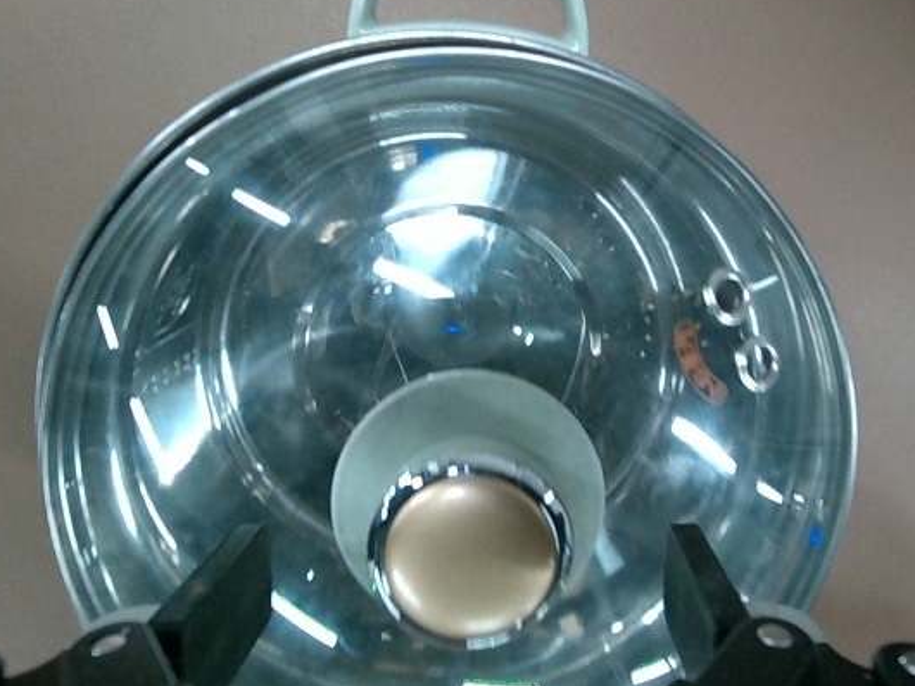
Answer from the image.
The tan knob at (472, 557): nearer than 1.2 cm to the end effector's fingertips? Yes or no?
No
